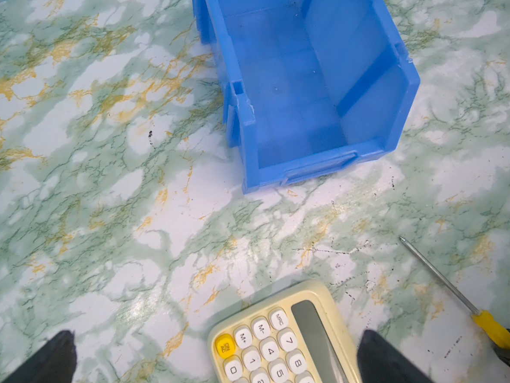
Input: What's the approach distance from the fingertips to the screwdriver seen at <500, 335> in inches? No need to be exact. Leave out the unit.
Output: 5
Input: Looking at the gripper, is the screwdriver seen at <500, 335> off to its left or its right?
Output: right
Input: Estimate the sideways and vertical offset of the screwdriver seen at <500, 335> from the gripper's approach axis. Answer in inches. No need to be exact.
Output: right: 11, down: 7
